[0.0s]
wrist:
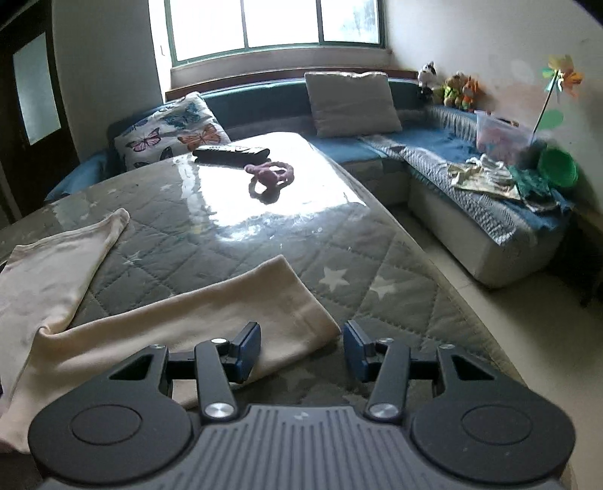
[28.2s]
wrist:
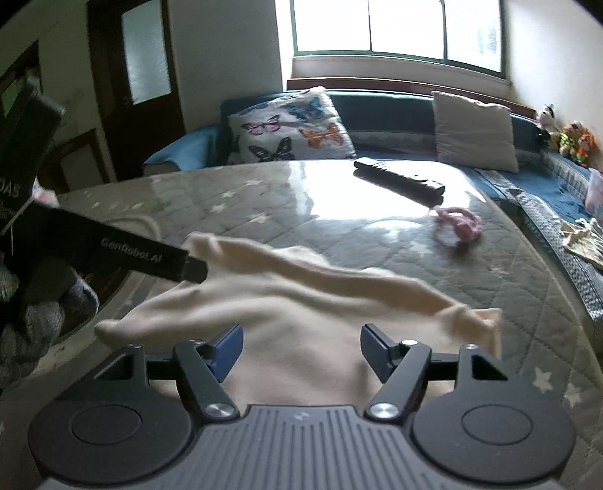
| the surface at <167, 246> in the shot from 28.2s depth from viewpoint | 139 mm |
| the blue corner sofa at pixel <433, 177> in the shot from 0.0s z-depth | 1140 mm |
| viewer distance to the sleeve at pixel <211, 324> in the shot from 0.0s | 161 mm |
